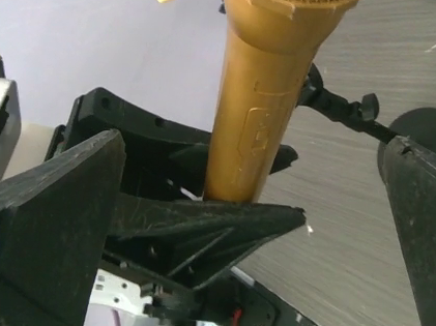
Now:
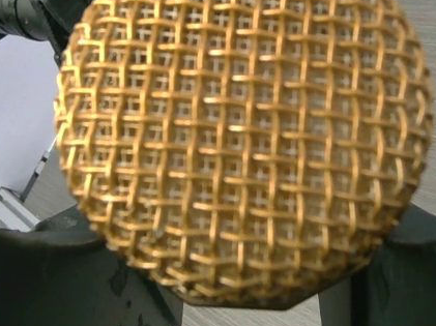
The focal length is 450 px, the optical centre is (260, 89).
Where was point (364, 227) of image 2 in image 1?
on the gripper
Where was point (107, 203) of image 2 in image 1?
moved
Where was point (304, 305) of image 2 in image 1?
out of view
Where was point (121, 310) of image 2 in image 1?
on the gripper
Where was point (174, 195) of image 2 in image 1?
moved
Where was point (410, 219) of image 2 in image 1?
on the gripper
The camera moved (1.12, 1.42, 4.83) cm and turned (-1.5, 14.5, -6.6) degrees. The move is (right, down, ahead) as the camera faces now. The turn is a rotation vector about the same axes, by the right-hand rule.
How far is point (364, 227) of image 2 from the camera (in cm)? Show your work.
Match in image 1: it moves with the camera, so can't triangulate
Depth ≈ 6.2 cm
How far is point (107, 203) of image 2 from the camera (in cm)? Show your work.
Match in image 1: it moved, so can't triangulate
Depth ≈ 5.9 cm
